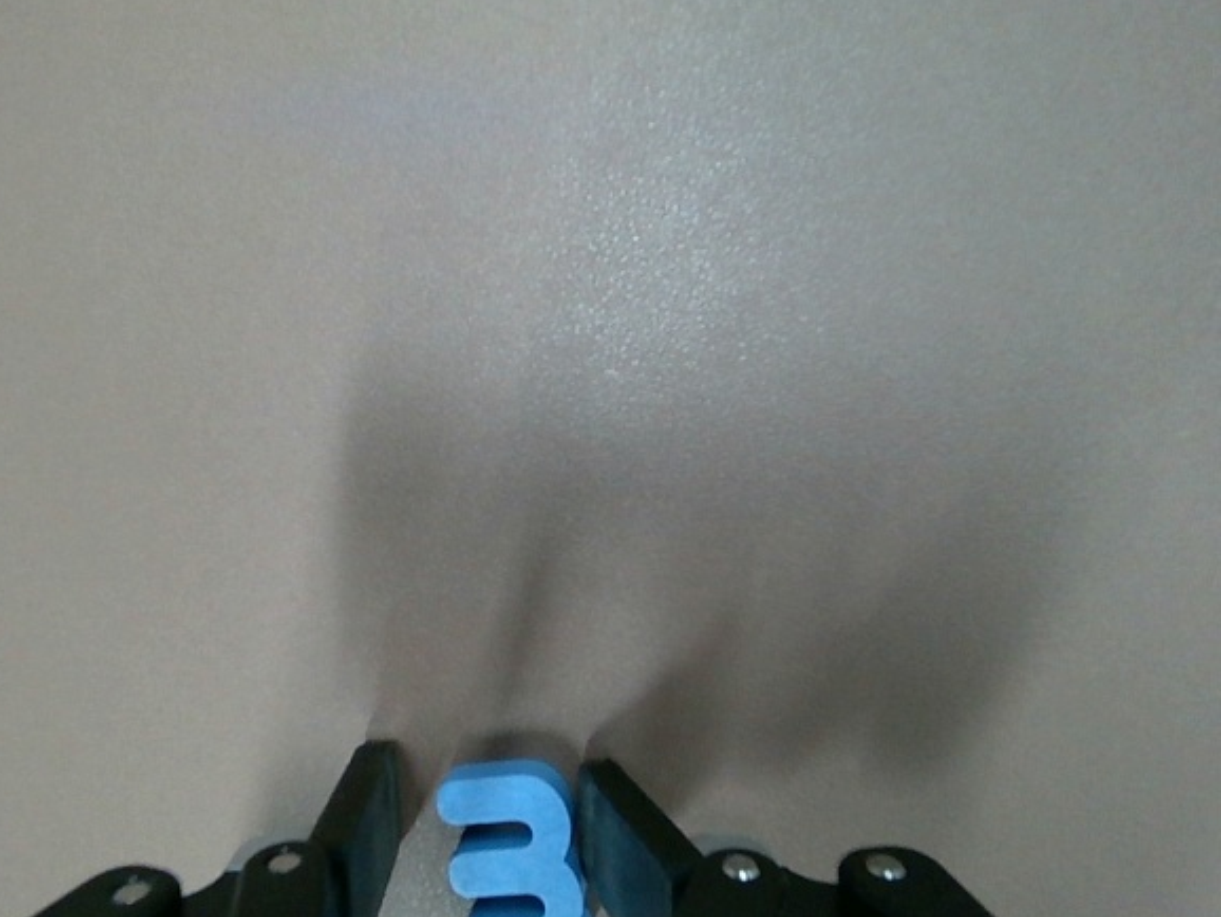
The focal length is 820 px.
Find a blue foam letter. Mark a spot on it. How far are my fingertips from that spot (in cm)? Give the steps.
Where the fingertips would meet: at (495, 787), depth ≈ 16.4 cm
Blue foam letter: at (514, 861), depth ≈ 14.0 cm
Ahead = object depth - fingertip depth = 14.0 - 16.4 = -2.4 cm
Right of the fingertips ≈ 0.5 cm
Down from the fingertips ≈ 0.4 cm
Distance = √(ahead² + right² + down²) = √((-2.4)² + 0.5² + 0.4²) = 2.5 cm
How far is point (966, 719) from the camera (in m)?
0.141
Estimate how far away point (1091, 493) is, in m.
0.136
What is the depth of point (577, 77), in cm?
14.2
